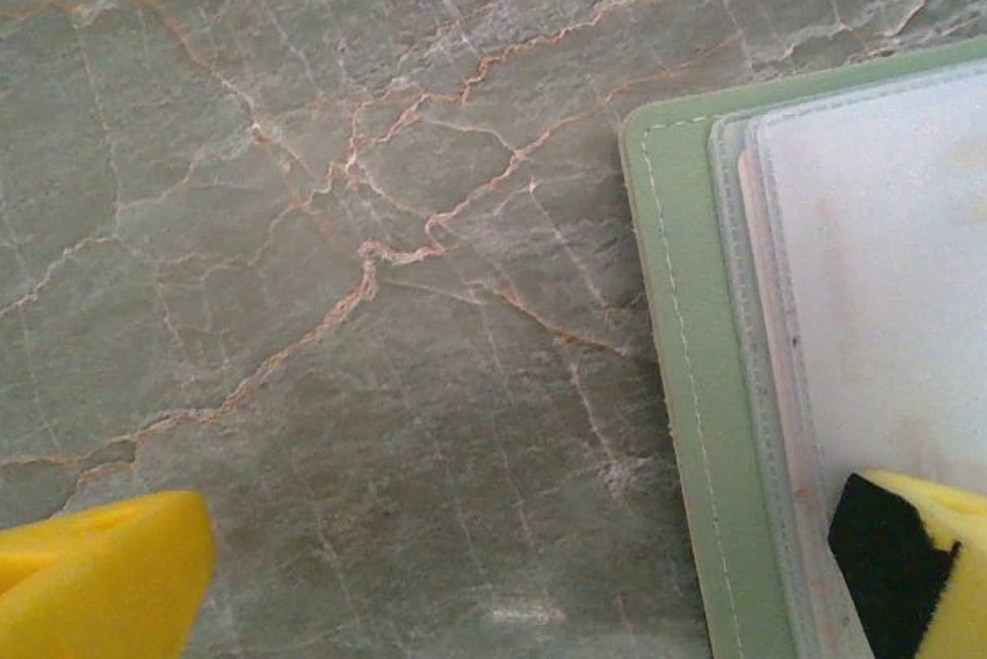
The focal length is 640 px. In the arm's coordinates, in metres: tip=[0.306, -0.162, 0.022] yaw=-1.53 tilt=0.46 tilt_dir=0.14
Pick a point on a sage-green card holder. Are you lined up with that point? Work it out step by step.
Sage-green card holder: at (710, 331)
Spot straight below the gripper: (527, 479)
Gap right in the picture ≈ 0.030 m
Gap up in the picture ≈ 0.024 m
Picture right, in the arm's axes = (cos(yaw), sin(yaw)) = (cos(-1.53), sin(-1.53)) = (0.041, -0.999)
Picture up, in the arm's axes = (-sin(yaw), cos(yaw)) = (0.999, 0.041)
Move = gap right · picture right + gap up · picture up = 0.030 · (0.041, -0.999) + 0.024 · (0.999, 0.041) = (0.025, -0.029) m
New position = tip + move = (0.306, -0.162) + (0.025, -0.029) = (0.331, -0.191) m
Length of the move = √(0.025² + (-0.029)²) = 0.038 m
Lined up (within 0.02 m)? 0.038 ≥ 0.02, so no
